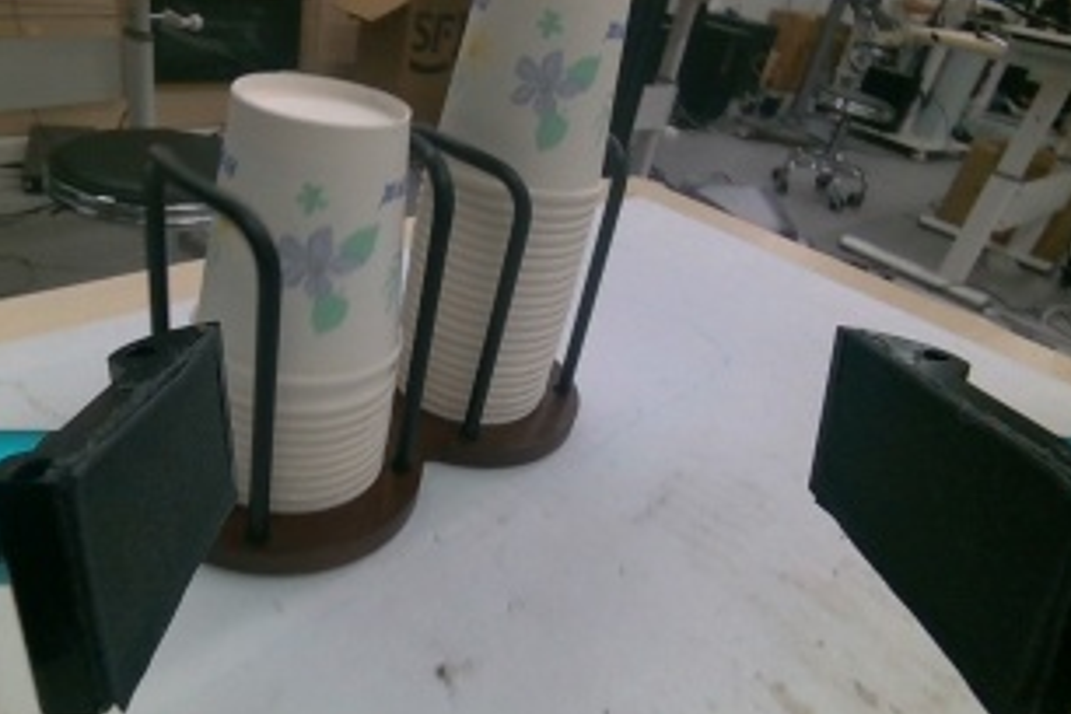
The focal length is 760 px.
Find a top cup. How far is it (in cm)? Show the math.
Position in the image: (530, 103)
Edge pixels: (461, 53), (615, 82)
Apparent span = sqrt((615 - 461)^2 + (82 - 53)^2) = 157 px
True span ≈ 5.6 cm
Distance from the camera = focal length * true span / apparent span = 760 * 5.6 / 157 = 27.1 cm
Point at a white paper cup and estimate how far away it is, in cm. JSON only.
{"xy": [313, 166], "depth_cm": 20.8}
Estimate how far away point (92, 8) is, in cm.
169.9
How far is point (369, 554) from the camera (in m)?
0.273
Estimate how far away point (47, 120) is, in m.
2.187
